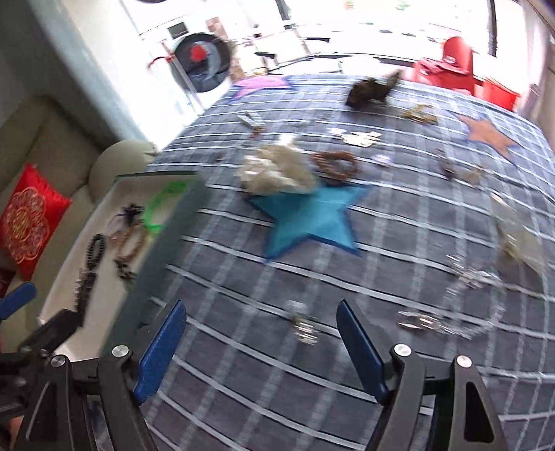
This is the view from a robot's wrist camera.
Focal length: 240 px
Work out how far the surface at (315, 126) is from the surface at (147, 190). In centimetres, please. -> 26.6 cm
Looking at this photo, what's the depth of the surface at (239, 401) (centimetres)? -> 14.5 cm
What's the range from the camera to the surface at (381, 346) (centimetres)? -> 7.3 cm
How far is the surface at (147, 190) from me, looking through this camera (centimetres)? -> 32.1 cm
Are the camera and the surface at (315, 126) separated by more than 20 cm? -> Yes
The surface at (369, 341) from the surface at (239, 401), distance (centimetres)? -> 13.0 cm
